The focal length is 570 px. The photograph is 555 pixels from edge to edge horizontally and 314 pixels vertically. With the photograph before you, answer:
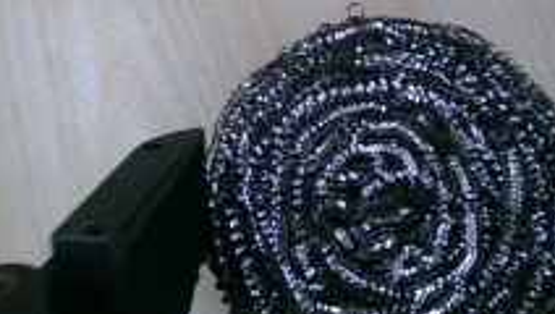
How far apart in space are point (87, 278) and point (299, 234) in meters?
0.029

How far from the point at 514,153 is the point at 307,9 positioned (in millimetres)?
60

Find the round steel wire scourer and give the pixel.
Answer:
[393,221]

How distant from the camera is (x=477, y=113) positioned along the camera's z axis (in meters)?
0.079

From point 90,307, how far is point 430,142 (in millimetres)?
48

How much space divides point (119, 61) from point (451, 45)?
0.074m

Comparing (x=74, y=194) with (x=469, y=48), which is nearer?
(x=469, y=48)

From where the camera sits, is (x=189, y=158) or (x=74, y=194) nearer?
(x=189, y=158)

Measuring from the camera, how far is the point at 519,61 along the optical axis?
113 millimetres

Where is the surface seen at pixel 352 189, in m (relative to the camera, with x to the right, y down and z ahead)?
(0.011, 0.005, 0.080)

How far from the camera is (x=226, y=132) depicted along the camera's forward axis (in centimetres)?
7.7

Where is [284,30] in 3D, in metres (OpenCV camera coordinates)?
(0.002, -0.027, 0.121)

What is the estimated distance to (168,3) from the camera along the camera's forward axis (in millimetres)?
125

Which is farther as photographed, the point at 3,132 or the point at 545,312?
the point at 3,132

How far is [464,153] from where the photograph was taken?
0.257 ft

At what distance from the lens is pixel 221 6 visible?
0.405 ft

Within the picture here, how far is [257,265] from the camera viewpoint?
0.275 ft

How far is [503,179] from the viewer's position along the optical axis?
0.255 feet
